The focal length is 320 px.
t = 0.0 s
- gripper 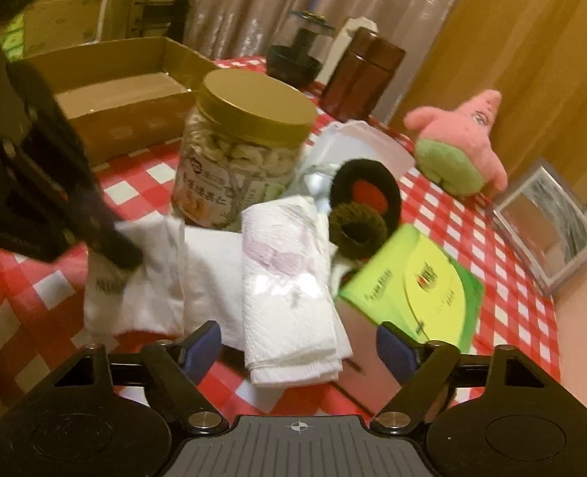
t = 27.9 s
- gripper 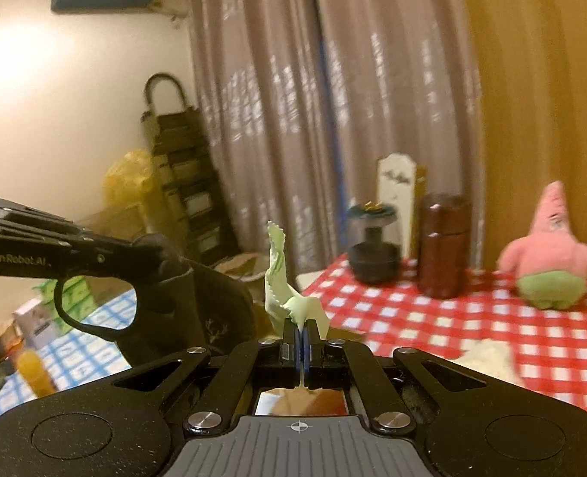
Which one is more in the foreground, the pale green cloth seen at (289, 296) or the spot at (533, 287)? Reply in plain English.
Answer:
The pale green cloth seen at (289, 296), it seems.
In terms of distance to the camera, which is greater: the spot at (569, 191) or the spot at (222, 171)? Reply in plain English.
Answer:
the spot at (222, 171)
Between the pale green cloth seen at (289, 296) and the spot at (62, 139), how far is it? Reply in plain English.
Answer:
I'd say 1977 mm.
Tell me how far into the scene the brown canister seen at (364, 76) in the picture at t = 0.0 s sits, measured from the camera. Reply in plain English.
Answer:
The brown canister seen at (364, 76) in the picture at t = 0.0 s sits about 556 mm away.
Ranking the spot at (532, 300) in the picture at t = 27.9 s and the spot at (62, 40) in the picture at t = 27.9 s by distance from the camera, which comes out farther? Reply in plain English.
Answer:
The spot at (62, 40) in the picture at t = 27.9 s lies farther out.
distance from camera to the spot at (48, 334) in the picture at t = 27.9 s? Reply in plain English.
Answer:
It's 1072 mm away.
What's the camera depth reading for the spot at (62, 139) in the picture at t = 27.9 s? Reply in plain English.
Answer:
About 1457 mm.
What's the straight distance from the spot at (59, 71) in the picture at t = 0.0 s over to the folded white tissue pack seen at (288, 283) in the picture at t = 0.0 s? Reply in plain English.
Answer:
Somewhere around 454 mm.
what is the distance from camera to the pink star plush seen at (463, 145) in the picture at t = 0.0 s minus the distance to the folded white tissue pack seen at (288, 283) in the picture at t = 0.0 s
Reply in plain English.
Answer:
My estimate is 318 mm.
